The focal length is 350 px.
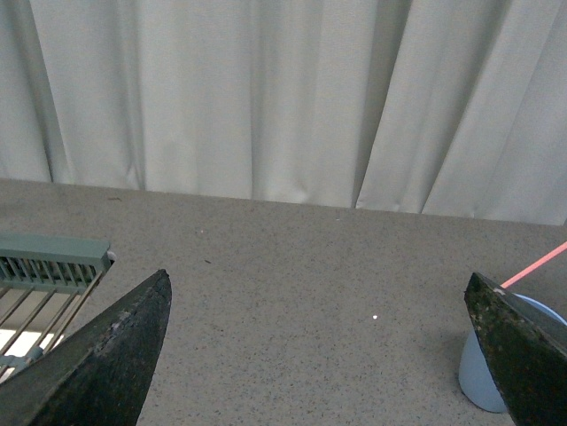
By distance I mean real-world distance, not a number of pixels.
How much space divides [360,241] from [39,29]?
578mm

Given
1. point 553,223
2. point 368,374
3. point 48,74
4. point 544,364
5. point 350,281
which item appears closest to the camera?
point 544,364

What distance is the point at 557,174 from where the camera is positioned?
23.72 inches

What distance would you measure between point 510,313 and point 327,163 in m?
0.548

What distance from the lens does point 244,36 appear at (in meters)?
0.512

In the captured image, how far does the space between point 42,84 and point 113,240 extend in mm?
296

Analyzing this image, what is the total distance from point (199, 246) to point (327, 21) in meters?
0.374

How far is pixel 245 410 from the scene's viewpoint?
0.342 meters

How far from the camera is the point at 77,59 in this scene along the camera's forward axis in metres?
0.540

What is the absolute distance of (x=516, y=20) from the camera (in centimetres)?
47.1

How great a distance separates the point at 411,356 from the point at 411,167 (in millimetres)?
335

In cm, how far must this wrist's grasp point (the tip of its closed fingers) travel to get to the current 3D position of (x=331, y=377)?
31.8

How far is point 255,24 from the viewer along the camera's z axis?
0.509m

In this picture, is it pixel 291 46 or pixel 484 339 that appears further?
pixel 291 46

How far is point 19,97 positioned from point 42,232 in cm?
23.4

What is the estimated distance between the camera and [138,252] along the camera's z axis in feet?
1.719

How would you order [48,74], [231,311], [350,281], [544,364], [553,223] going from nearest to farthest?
[544,364] < [231,311] < [350,281] < [48,74] < [553,223]

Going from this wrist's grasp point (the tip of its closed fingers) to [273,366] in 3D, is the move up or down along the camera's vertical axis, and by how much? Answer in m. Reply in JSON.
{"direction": "down", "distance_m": 0.142}

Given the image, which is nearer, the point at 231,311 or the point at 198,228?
the point at 231,311

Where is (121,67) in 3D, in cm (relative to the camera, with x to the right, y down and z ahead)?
(-25.7, -24.1, 56.0)

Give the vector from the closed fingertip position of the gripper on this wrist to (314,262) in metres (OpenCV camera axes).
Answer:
(0.036, 0.046, 0.427)

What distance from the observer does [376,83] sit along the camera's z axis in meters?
0.549

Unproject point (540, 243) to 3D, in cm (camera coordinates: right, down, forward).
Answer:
(44.9, 4.3, 60.8)

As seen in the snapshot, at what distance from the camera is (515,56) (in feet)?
1.627

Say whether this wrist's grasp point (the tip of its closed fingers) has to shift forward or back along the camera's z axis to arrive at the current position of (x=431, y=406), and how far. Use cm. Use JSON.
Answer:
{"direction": "forward", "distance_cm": 25.7}

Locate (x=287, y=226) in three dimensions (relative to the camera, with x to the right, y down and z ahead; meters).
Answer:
(0.008, 0.014, 0.599)

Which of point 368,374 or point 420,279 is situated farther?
point 420,279
